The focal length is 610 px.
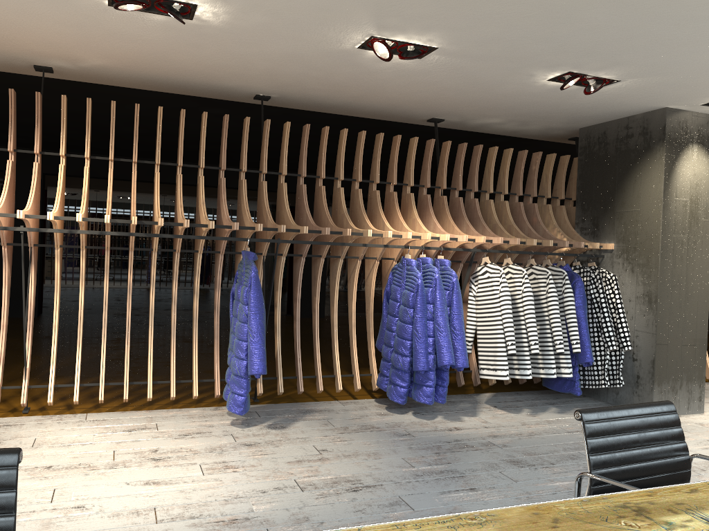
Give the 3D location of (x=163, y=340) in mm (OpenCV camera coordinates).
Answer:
(-2723, 1219, 8731)

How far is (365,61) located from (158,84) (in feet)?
6.64

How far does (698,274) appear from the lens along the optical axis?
5.65 metres

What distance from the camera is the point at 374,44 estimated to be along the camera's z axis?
4.17 m

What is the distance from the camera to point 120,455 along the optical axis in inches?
154

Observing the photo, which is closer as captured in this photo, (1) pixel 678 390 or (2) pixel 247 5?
(2) pixel 247 5

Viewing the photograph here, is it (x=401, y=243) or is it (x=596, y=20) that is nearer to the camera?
(x=596, y=20)

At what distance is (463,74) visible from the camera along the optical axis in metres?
4.75

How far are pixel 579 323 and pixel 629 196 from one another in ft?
4.38

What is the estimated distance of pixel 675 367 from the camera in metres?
5.57

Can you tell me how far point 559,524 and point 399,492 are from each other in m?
2.21

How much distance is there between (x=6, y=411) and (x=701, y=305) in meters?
6.07

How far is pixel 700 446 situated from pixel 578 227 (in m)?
2.52

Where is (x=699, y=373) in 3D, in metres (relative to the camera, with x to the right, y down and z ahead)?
(3.19, 1.09, 5.68)

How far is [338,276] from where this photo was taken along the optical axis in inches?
226

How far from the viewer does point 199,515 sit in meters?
3.11

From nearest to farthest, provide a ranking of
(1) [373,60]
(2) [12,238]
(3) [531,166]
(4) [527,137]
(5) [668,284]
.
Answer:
1. (1) [373,60]
2. (2) [12,238]
3. (5) [668,284]
4. (3) [531,166]
5. (4) [527,137]

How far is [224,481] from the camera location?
3.57 metres

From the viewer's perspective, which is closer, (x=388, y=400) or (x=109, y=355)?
(x=388, y=400)

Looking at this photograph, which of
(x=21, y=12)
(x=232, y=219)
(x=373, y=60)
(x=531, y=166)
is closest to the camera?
(x=21, y=12)

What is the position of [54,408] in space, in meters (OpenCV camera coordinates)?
(-2.44, 1.25, 4.99)

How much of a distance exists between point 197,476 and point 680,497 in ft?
9.04

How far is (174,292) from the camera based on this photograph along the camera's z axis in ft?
17.2
